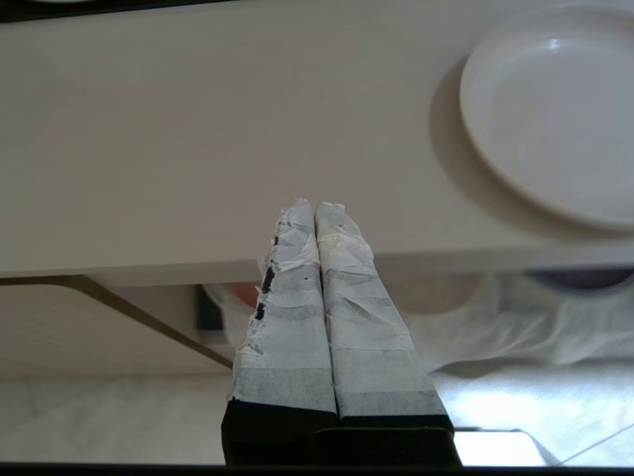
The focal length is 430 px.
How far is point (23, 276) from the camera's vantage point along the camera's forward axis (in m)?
0.33

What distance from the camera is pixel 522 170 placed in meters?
0.34

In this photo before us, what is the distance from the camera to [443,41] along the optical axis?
0.40m

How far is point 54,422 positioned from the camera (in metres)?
1.09

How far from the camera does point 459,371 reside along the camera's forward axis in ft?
3.71

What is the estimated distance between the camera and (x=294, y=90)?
0.38 meters

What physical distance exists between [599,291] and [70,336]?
0.82m

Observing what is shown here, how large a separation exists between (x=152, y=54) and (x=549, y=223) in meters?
0.37

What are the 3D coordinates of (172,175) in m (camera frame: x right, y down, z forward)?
(-0.120, -0.052, 0.346)

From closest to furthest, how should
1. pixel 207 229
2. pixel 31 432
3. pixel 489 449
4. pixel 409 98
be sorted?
pixel 207 229
pixel 409 98
pixel 489 449
pixel 31 432

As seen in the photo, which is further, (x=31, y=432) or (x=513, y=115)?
(x=31, y=432)

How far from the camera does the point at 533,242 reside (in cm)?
32.3

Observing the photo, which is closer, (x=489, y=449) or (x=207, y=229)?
(x=207, y=229)

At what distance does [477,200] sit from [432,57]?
143 mm

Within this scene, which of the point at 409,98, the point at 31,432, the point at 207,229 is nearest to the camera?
the point at 207,229

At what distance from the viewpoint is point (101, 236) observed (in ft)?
1.07

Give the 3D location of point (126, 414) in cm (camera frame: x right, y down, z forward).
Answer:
(-51.1, 47.3, 109.8)

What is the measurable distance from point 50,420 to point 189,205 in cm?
110.9

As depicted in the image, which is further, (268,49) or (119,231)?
(268,49)

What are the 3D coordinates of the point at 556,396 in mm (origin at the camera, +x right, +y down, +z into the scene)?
(589, 394, 1108)

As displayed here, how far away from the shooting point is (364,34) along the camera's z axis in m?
0.40

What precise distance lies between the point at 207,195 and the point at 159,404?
38.17 inches

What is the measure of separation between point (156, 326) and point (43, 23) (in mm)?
369
